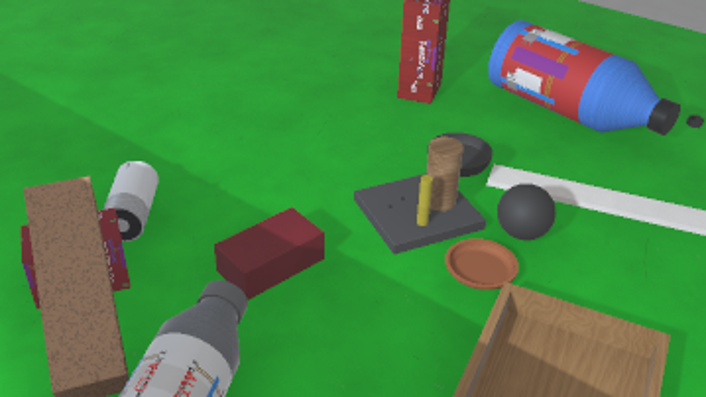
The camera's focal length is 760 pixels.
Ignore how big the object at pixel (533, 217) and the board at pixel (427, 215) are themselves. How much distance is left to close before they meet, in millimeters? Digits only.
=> 9
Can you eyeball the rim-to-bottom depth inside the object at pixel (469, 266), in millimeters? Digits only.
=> 6
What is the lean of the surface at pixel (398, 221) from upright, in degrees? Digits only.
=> 90
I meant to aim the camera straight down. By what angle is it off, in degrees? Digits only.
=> 53
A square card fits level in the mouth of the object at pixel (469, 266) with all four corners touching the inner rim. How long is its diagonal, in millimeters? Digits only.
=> 47
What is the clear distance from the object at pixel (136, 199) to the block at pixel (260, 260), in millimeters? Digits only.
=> 66
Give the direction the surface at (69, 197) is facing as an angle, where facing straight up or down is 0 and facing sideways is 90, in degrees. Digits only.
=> 26
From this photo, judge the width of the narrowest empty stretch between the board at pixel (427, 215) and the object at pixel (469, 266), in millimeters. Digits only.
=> 13
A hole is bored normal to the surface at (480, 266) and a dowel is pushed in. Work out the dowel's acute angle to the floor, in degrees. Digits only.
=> 90
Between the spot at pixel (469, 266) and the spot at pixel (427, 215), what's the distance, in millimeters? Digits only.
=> 50
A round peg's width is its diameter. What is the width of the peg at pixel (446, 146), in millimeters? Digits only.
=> 25
